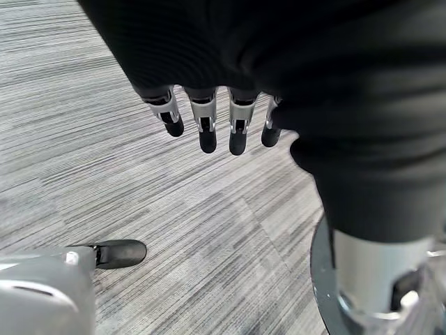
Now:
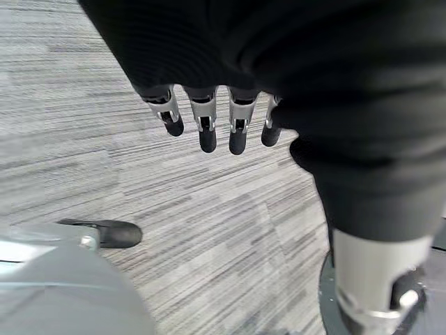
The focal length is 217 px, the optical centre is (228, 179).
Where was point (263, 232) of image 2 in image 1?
[247, 231]
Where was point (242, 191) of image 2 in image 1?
[212, 191]
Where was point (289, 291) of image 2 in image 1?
[293, 293]
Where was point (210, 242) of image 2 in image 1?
[181, 255]
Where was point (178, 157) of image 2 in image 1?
[124, 170]
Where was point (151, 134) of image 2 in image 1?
[87, 151]
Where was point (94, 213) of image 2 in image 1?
[30, 250]
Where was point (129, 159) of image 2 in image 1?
[64, 183]
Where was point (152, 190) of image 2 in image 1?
[97, 211]
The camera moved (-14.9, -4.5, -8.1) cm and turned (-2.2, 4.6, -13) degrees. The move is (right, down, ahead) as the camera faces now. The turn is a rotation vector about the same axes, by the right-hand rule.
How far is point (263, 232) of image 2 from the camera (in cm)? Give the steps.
In image 1: (247, 231)
Lens distortion: small
Without the rotation = (247, 231) rotated by (2.2, -4.6, 13) degrees = (218, 223)
Parallax in x = 218 − 263 = -45 px
Pixels from centre = 218 − 228 = -10 px
Depth = (focal length × move right − pixels from centre × move ahead) ÷ parallax = (217 × (-14.9) − (-10) × (-8.1)) ÷ (-45) = (-3233.3 − 81) ÷ (-45) = -3314.3 ÷ (-45) = 73.7 cm
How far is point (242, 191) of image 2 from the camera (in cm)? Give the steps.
In image 1: (212, 191)
Lens distortion: small
Without the rotation = (212, 191) rotated by (2.2, -4.6, 13) degrees = (193, 177)
Parallax in x = 193 − 242 = -49 px
Pixels from centre = 193 − 228 = -35 px
Depth = (focal length × move right − pixels from centre × move ahead) ÷ parallax = (217 × (-14.9) − (-35) × (-8.1)) ÷ (-49) = (-3233.3 − 283.5) ÷ (-49) = -3516.8 ÷ (-49) = 71.8 cm
